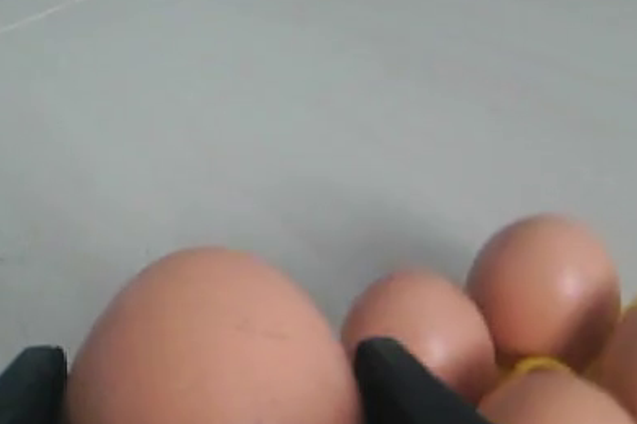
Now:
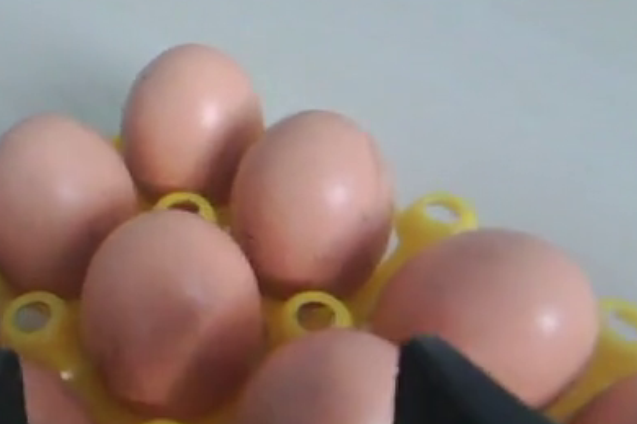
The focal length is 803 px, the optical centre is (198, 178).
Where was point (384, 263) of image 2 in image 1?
out of view
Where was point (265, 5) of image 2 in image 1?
[569, 169]
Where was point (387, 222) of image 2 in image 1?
out of view
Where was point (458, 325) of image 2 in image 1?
out of view
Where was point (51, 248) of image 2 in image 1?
hidden
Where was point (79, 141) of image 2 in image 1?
[446, 300]
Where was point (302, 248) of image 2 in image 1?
out of view
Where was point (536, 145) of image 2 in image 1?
out of view
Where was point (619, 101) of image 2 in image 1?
out of view
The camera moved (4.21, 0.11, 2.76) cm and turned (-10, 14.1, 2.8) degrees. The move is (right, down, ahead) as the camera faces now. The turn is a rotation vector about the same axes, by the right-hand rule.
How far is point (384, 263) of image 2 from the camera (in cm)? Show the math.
Same point in image 1: out of view, so can't triangulate
Estimated depth ≈ 20.2 cm
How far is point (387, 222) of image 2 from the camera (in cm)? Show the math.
Same point in image 1: out of view, so can't triangulate
Estimated depth ≈ 19.8 cm
